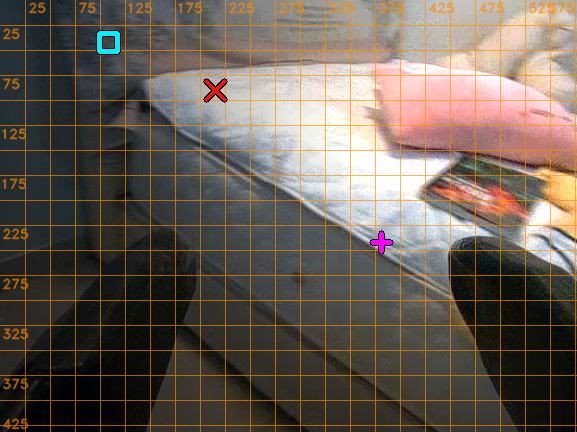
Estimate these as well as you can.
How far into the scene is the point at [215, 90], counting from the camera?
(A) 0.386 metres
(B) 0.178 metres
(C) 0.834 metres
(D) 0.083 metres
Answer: C
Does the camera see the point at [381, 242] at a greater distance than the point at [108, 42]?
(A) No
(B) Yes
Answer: A
